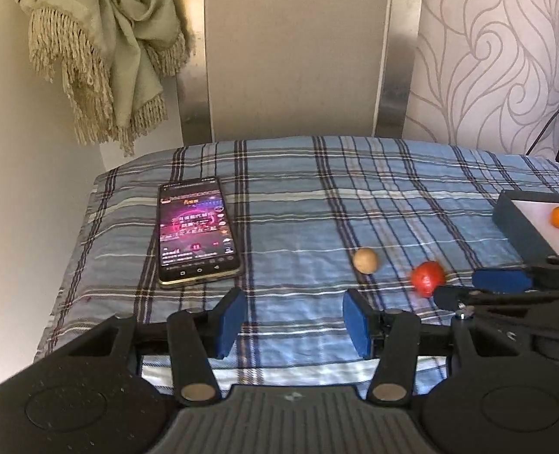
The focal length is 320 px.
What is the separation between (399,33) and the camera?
42.6 cm

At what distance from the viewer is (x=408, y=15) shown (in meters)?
0.404

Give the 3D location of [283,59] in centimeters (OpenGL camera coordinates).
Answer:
(0.4, 26.4, -46.5)

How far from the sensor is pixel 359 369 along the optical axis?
20.9 cm

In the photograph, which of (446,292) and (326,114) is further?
(326,114)

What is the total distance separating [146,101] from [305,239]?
29.5 centimetres

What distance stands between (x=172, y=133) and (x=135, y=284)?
0.334m

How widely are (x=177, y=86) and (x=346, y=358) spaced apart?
458mm

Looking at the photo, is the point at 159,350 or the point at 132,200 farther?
the point at 132,200

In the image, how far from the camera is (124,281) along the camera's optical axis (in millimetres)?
268

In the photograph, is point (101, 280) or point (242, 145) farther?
point (242, 145)

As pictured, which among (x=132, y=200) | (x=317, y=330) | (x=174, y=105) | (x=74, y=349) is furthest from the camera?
(x=174, y=105)

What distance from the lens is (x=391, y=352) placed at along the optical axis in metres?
0.076

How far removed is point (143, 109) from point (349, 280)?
36.1 centimetres

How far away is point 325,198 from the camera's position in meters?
0.371

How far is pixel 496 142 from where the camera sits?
61.5 centimetres

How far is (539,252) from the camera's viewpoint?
0.260 meters

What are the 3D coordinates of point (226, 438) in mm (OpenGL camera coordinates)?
(-10, -37, -48)

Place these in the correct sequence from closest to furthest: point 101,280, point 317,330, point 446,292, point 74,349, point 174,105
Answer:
point 74,349 < point 446,292 < point 317,330 < point 101,280 < point 174,105

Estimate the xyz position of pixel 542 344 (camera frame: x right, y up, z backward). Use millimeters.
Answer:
(120, -55, -105)

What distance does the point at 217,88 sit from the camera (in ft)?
1.598

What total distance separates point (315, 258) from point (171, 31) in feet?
1.177

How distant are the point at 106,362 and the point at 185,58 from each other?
465 mm
